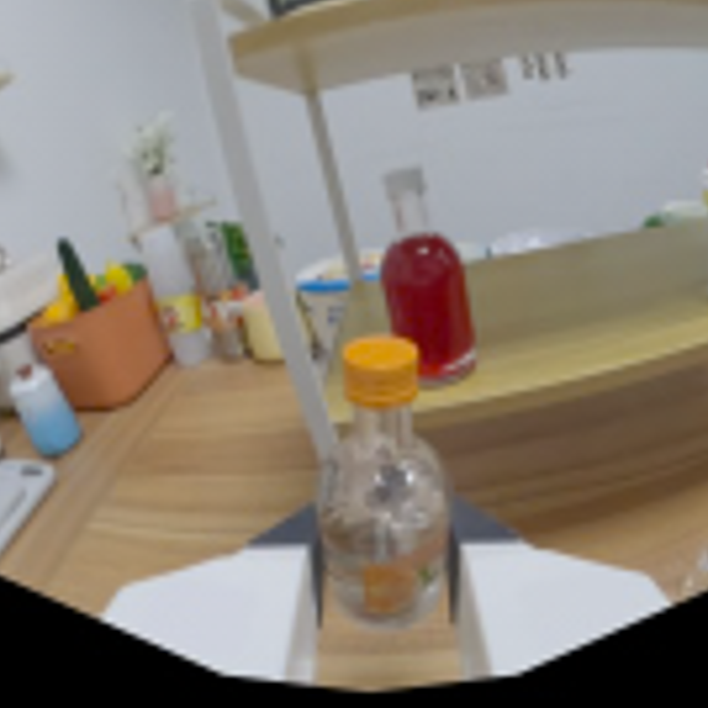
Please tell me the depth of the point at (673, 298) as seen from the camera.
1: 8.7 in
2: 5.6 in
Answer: 1
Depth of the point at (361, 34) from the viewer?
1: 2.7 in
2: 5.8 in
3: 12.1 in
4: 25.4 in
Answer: 2
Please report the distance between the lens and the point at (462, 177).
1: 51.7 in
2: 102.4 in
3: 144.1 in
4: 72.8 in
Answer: 4
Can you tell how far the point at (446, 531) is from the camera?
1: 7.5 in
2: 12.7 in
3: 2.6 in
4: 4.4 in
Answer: 4
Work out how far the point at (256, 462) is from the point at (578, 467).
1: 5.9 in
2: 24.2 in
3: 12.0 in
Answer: 3
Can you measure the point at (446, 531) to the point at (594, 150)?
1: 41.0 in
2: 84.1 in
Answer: 2
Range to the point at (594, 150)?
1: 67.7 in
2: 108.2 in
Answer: 1
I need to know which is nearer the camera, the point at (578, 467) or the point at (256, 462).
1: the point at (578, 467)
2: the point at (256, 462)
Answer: 1
